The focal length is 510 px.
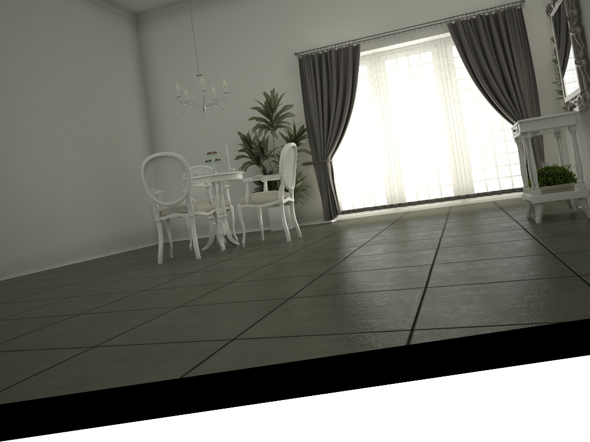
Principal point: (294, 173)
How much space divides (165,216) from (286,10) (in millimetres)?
4495

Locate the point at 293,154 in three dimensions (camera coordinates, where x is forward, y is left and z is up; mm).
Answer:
(5738, 16, 208)

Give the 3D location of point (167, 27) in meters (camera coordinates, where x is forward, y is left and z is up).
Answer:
(8.78, 2.19, 2.51)

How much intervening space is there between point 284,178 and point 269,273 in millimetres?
2269

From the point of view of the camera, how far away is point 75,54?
7380 millimetres

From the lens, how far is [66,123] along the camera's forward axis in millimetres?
6992

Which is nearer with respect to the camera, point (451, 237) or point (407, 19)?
point (451, 237)

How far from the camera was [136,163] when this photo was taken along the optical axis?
8.37m

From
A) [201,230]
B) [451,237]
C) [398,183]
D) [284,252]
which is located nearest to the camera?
[451,237]

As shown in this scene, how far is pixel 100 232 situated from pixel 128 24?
371 centimetres

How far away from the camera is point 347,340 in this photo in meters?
1.56

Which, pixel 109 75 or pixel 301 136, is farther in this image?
pixel 109 75

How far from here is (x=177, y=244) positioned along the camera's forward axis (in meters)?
7.74

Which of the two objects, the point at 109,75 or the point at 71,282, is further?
the point at 109,75

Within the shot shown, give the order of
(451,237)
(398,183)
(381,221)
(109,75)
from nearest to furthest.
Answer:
(451,237) → (381,221) → (398,183) → (109,75)

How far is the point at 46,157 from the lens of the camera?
6.56 meters

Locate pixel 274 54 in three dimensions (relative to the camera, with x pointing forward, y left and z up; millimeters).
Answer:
(8167, 328, 1897)

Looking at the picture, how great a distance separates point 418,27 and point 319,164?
248cm

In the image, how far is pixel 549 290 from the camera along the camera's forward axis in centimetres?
182

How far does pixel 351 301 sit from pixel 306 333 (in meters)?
0.44

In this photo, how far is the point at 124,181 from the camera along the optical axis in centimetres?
800

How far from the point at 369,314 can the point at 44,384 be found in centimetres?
108

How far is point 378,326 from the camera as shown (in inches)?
65.7
